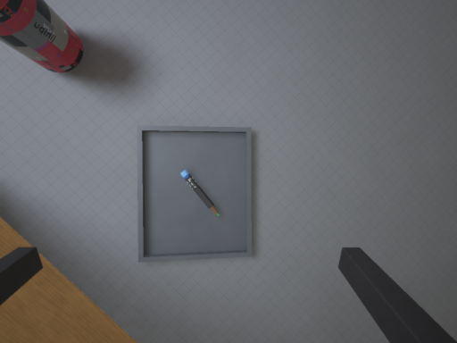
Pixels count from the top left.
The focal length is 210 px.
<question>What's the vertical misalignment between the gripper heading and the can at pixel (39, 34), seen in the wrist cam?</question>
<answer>127mm up</answer>
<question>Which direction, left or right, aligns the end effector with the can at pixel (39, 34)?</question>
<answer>left</answer>
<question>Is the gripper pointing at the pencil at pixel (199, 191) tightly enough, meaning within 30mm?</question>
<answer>no</answer>
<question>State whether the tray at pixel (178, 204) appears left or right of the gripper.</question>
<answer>left</answer>
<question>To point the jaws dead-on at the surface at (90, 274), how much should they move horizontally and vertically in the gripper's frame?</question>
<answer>188mm to the left / 184mm down</answer>
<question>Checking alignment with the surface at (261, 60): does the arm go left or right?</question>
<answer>right</answer>
